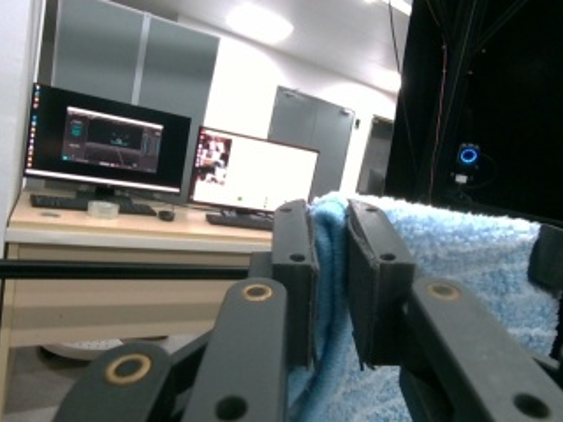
Q: What is the distance between the camera and the spot at (298, 27) (metres)?
A: 4.14 m
Q: the depth at the spot at (523, 146) (metres)?
A: 1.34 m
Q: Of the spot at (203, 99) and the spot at (48, 400), which is a longer way from the camera?
A: The spot at (203, 99)
Q: Not the pixel distance, the real one: how far is the spot at (308, 138) from the spot at (523, 146) (metres)?
A: 3.85 m
Q: What depth would a depth sensor at the camera report for the spot at (95, 224) (metres)?
A: 1.29 m
